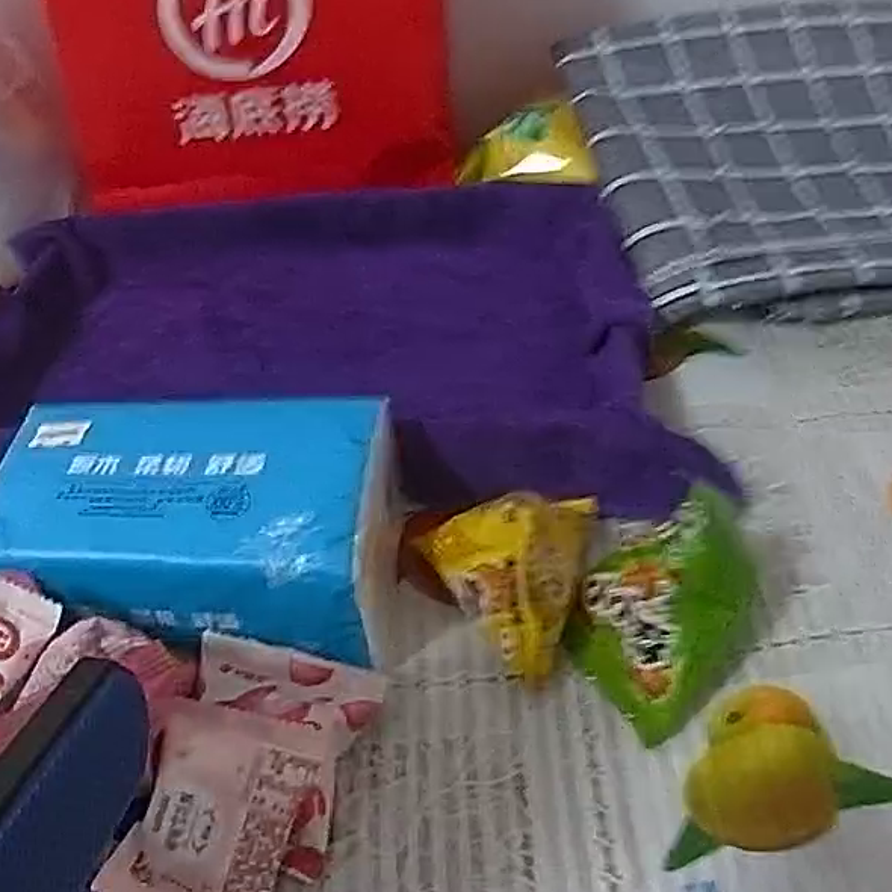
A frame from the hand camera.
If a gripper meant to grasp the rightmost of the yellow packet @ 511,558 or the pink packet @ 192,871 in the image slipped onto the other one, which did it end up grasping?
The pink packet
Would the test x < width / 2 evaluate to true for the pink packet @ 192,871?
Yes
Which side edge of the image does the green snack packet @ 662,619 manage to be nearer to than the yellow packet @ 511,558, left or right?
Right
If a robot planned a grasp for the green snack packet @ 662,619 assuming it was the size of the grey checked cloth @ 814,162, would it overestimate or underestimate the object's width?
Overestimate
